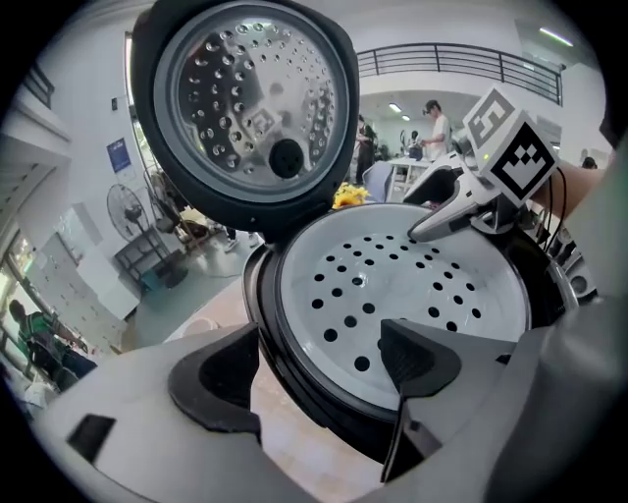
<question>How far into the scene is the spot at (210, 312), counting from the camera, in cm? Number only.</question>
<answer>30.9</answer>
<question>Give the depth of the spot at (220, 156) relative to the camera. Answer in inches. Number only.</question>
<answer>4.0</answer>
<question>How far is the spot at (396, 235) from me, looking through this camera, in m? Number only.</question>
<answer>0.204</answer>
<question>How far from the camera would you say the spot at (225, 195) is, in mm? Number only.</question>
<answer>115</answer>
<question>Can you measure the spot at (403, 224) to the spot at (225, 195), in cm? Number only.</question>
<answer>22.3</answer>
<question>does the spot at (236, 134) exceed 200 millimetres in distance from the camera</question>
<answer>No</answer>
